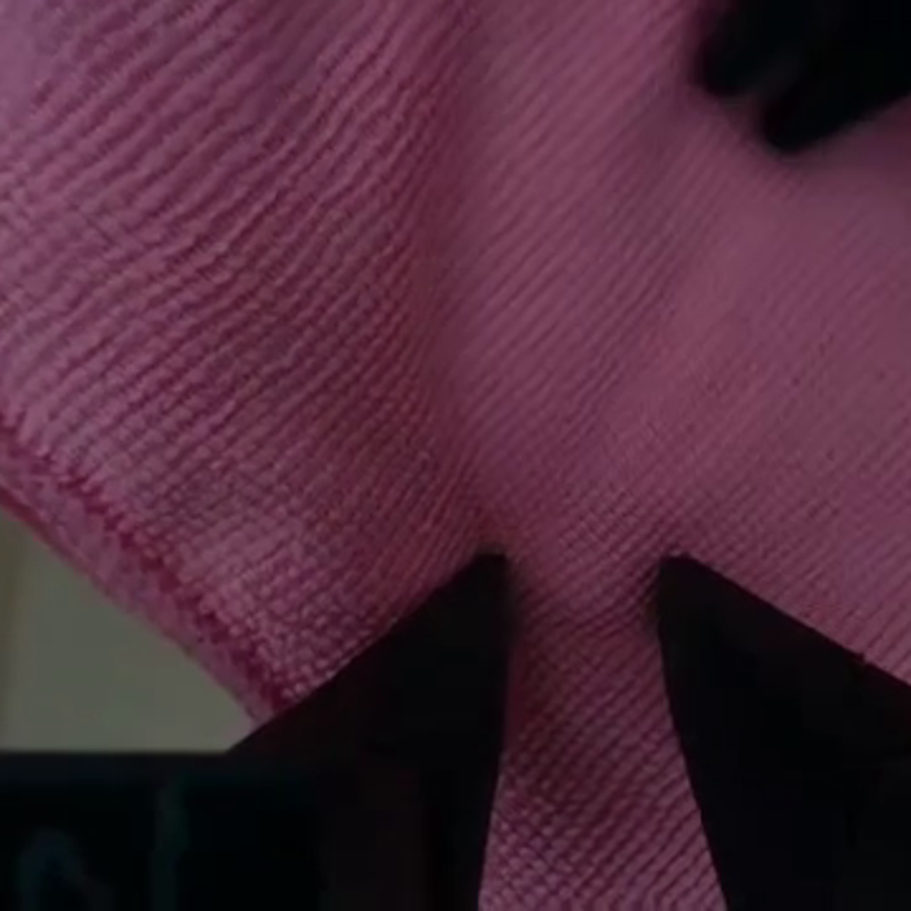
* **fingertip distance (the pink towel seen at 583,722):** 0.015 meters
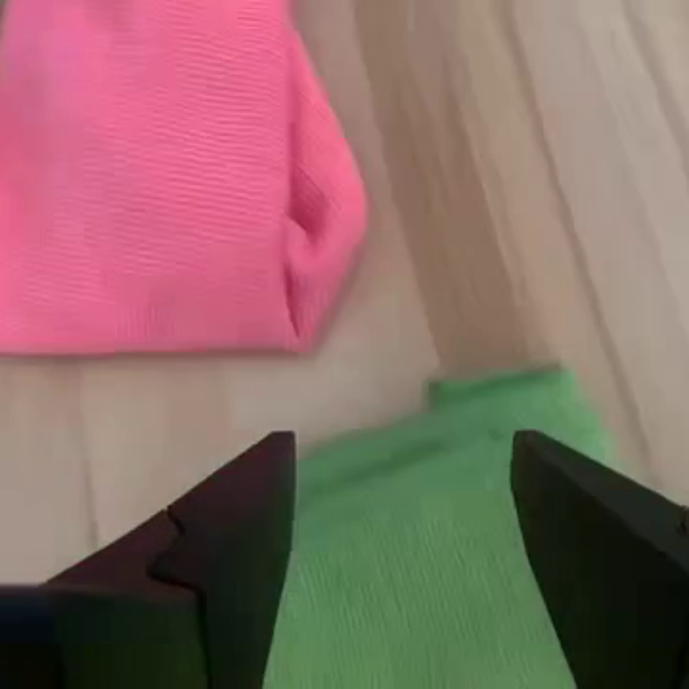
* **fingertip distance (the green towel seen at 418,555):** 0.077 meters
